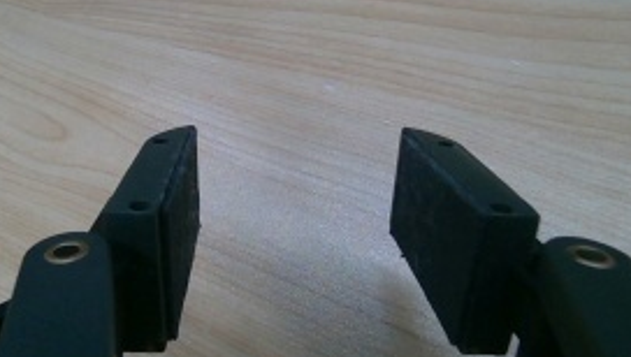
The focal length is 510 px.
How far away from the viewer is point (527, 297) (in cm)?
7.4

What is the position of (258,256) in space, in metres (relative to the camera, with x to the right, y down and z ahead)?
(-0.015, 0.020, 0.129)

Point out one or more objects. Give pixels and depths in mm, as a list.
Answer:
- wooden table (462, 22): 166 mm

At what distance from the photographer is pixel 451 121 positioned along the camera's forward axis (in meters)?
0.146

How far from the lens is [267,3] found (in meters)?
0.181

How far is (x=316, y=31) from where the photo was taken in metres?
0.171

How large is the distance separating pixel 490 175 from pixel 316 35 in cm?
10.2

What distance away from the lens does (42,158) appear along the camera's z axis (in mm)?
152

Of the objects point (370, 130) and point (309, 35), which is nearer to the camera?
point (370, 130)

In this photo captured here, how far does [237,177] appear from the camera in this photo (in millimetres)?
142

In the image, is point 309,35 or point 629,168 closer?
point 629,168

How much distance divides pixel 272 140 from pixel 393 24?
5.9 centimetres

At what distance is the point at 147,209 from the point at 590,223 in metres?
0.104

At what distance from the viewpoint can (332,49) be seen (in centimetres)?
16.5

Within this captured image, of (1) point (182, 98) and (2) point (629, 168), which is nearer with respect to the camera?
(2) point (629, 168)

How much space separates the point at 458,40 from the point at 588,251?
104mm

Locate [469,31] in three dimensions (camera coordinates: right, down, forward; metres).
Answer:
(0.048, -0.047, 0.164)

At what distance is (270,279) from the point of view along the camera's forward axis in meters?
0.125
